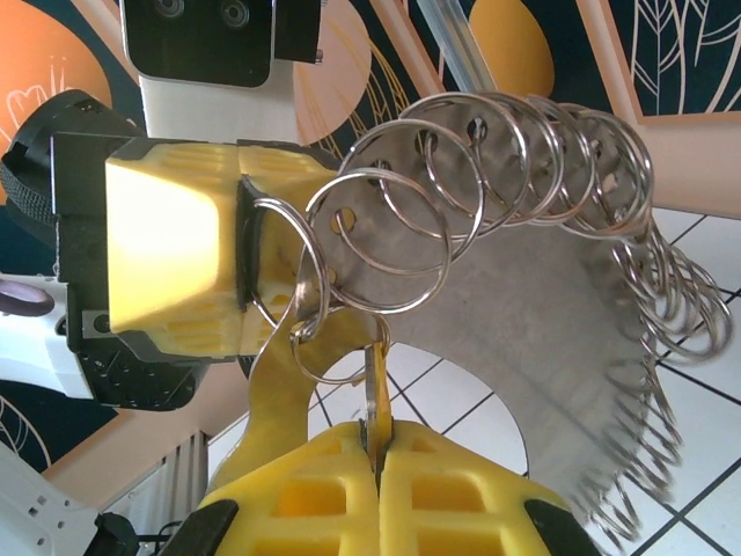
**How far are the pincers' tips from the brass key at column 376, row 388?**
16 millimeters.

